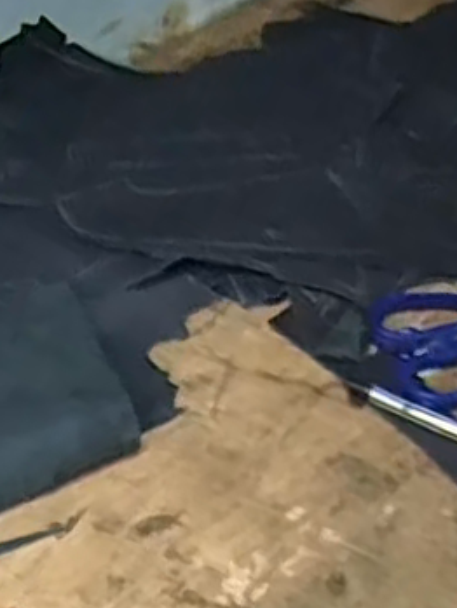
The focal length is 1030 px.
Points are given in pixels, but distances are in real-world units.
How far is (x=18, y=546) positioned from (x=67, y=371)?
0.096 metres

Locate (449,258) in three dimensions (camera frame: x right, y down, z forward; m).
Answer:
(0.134, -0.027, 0.629)

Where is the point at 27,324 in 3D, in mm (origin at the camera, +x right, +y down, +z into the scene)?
(-111, 12, 570)

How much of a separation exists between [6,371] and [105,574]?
129mm

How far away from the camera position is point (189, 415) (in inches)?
21.45

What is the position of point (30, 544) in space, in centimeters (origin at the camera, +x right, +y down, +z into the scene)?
(-9.4, 11.4, 48.5)

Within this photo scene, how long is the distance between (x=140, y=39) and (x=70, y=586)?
47.7 cm

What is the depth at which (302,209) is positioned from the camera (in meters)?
0.623

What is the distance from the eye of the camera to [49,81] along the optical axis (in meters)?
0.725

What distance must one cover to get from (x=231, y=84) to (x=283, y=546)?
353 millimetres

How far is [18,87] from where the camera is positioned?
711 millimetres

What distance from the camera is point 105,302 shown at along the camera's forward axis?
581mm

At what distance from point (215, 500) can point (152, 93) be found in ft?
1.094

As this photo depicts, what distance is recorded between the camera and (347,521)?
19.54 inches

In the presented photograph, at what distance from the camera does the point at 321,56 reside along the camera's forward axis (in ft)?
2.344

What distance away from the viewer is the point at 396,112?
0.688m

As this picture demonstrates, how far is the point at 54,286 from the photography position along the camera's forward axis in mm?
590
